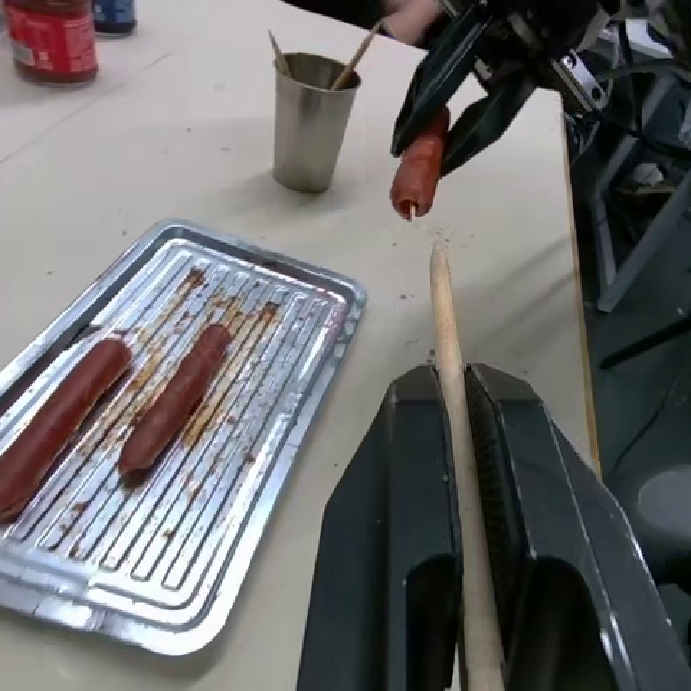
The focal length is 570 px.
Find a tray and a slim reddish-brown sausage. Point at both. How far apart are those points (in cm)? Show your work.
Tray: at (141, 565), depth ≈ 22.7 cm
Slim reddish-brown sausage: at (416, 179), depth ≈ 21.6 cm
Difference in the image plane ≈ 18.6 cm
Depth difference = 22.7 - 21.6 = 1.1 cm
Distance = √(difference in the image plane² + depth difference²) = √(18.6² + 1.1²) = 18.6 cm
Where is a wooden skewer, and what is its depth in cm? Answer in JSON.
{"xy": [484, 654], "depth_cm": 6.4}
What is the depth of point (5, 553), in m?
0.21
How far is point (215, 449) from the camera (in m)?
0.27
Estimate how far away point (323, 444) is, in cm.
29.3
